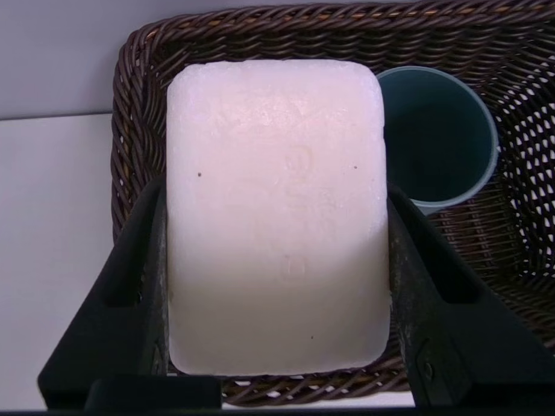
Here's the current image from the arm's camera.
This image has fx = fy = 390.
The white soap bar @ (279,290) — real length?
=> 0.089m.
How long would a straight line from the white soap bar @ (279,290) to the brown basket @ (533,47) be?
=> 0.249m.
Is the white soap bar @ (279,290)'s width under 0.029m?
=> No.
